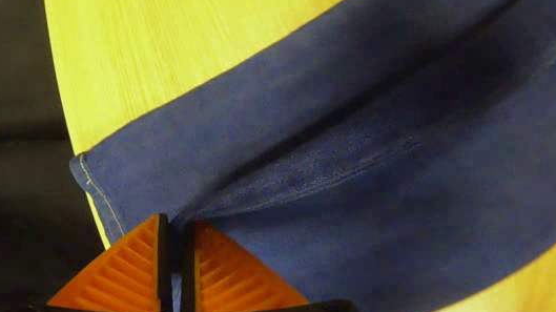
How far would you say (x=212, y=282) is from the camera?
0.330 ft

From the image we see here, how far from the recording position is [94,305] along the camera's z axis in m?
0.08

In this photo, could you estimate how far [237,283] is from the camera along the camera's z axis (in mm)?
101

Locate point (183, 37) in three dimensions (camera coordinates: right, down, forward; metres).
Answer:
(-0.049, -0.072, 0.164)

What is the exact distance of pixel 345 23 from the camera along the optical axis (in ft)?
0.47

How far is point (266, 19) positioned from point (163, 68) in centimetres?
6.4

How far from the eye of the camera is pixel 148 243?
0.385 ft

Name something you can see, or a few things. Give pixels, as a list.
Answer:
- dark blue denim jeans (410,125)

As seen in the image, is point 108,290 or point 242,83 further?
point 242,83

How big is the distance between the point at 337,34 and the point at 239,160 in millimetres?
81

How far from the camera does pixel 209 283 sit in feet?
0.33

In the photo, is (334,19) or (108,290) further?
(334,19)

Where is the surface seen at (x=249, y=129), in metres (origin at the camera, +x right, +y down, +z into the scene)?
(-0.013, -0.014, 0.158)

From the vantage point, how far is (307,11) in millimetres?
150

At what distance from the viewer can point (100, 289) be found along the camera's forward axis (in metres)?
0.09

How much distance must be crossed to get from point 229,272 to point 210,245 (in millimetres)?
19
